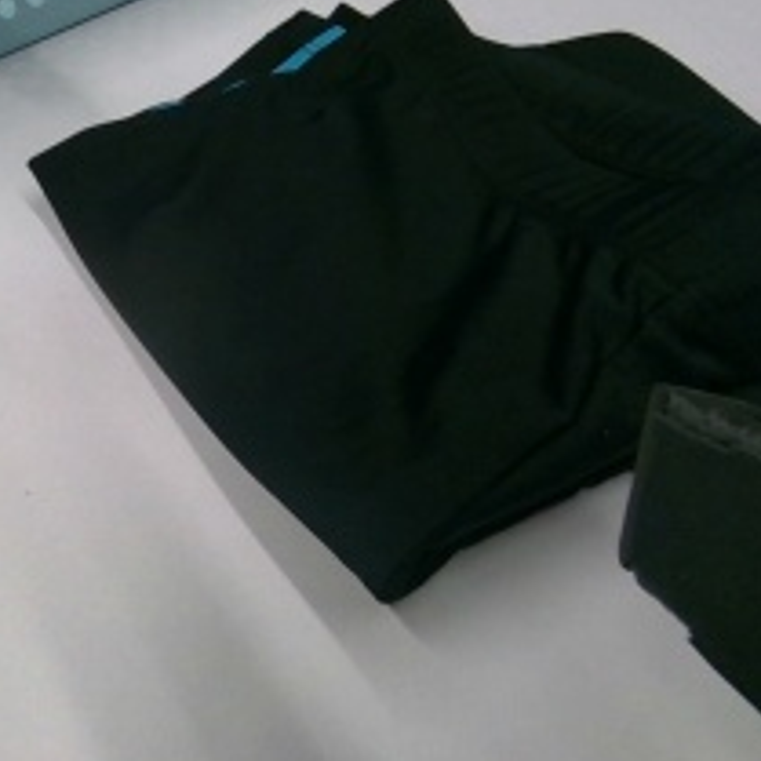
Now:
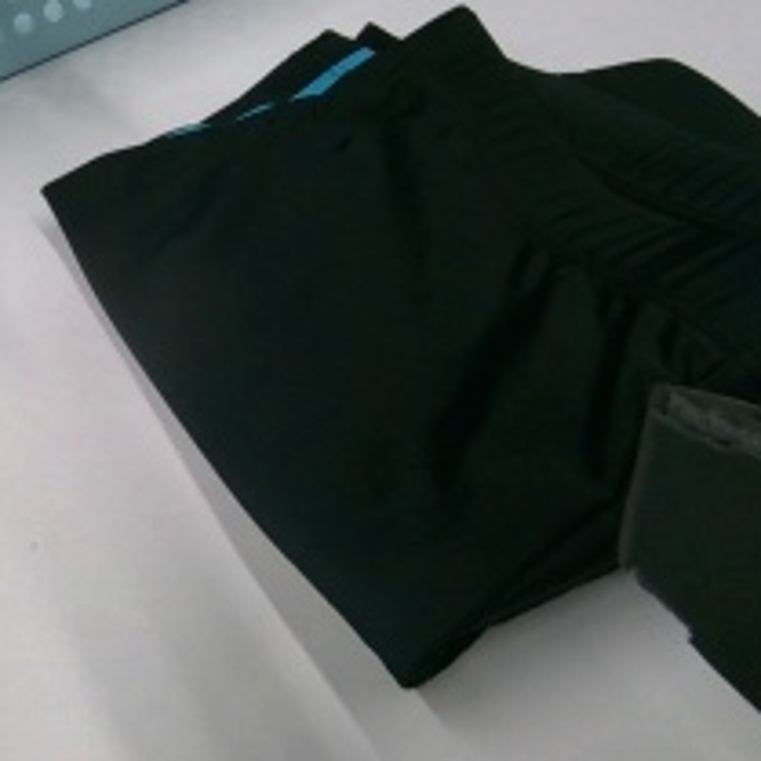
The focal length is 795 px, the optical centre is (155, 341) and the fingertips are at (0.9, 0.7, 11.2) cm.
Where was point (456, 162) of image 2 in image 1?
[425, 128]
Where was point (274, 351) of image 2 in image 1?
[254, 305]
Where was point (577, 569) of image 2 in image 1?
[540, 487]
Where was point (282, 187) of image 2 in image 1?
[260, 155]
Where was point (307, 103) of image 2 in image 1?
[283, 78]
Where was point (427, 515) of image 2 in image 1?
[399, 442]
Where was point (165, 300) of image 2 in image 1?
[149, 262]
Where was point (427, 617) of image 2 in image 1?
[397, 531]
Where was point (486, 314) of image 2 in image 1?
[454, 266]
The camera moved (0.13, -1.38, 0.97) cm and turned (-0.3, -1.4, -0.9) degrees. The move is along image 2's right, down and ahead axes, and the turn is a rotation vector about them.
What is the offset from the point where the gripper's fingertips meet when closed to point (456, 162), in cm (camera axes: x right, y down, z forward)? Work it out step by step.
Match in image 1: (425, 128)
Lens distortion: small
Without the rotation = (425, 128) rotated by (0.3, 1.4, 0.9) degrees = (451, 126)
Disparity in y = 126 − 162 = -36 px
Pixels from centre = 126 − 341 = -215 px
Depth = (focal length × move down − pixels from centre × move ahead) ÷ disparity = (795 × (-1.38) − (-215) × 0.97) ÷ (-36) = (-1097.1 − (-208.55)) ÷ (-36) = -888.55 ÷ (-36) = 24.7 cm
Right of the camera = (x − centre x) × depth ÷ focal length = (456 − 155) × 24.7 ÷ 795 = 9.4 cm
Down from the camera = (y − centre y) × depth ÷ focal length = (162 − 341) × 24.7 ÷ 795 = -5.6 cm
Offset = (right, down, depth) − fingertips = (9.4, -5.6, 24.7) − (0.9, 0.7, 11.2) = (8.5, -6.3, 13.5) cm
Between the fingers? no
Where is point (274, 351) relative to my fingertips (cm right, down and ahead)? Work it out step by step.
Match in image 1: (254, 305)
Lens distortion: small
Without the rotation = (254, 305) rotated by (0.3, 1.4, 0.9) degrees = (274, 302)
Disparity in y = 302 − 351 = -49 px
Pixels from centre = 302 − 341 = -39 px
Depth = (focal length × move down − pixels from centre × move ahead) ÷ disparity = (795 × (-1.38) − (-39) × 0.97) ÷ (-49) = (-1097.1 − (-37.83)) ÷ (-49) = -1059.27 ÷ (-49) = 21.6 cm
Right of the camera = (x − centre x) × depth ÷ focal length = (274 − 155) × 21.6 ÷ 795 = 3.2 cm
Down from the camera = (y − centre y) × depth ÷ focal length = (351 − 341) × 21.6 ÷ 795 = 0.3 cm
Offset = (right, down, depth) − fingertips = (3.2, 0.3, 21.6) − (0.9, 0.7, 11.2) = (2.3, -0.4, 10.4) cm
Between the fingers? no
